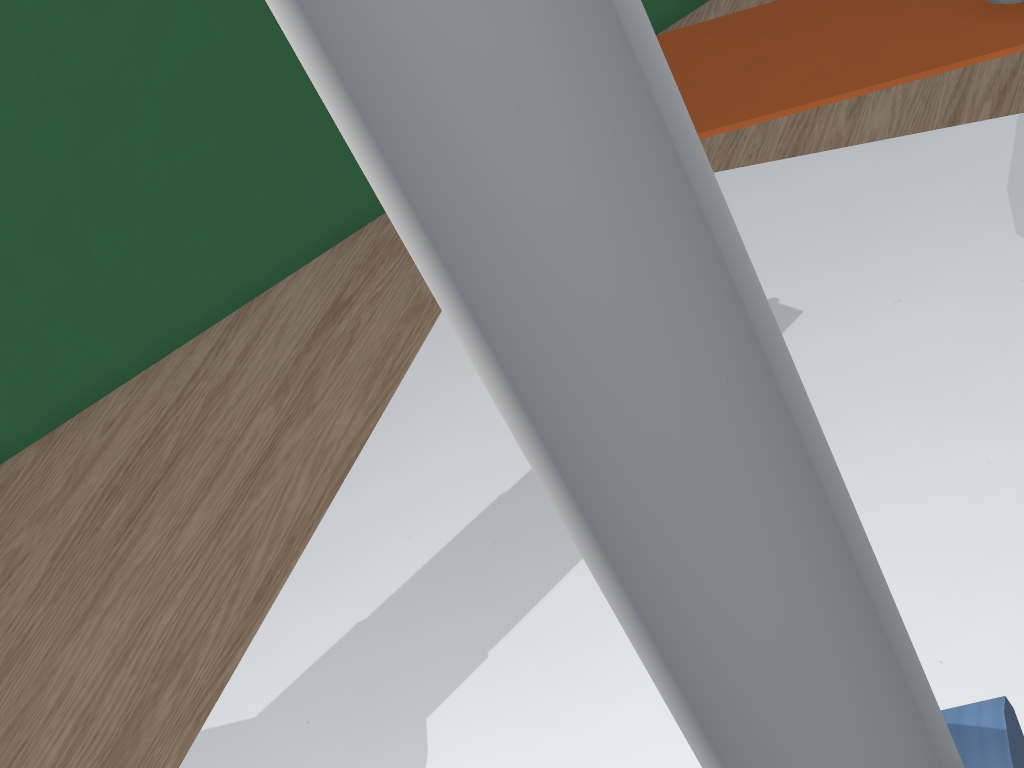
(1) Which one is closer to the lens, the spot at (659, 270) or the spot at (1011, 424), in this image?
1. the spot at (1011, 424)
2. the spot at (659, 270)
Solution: 2.
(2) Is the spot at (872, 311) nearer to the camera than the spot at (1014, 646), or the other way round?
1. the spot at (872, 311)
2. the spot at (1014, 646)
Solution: 2.
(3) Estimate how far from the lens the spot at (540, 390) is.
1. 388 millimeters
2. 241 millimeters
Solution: 1.
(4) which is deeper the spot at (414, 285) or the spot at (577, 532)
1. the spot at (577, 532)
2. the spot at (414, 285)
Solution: 2.
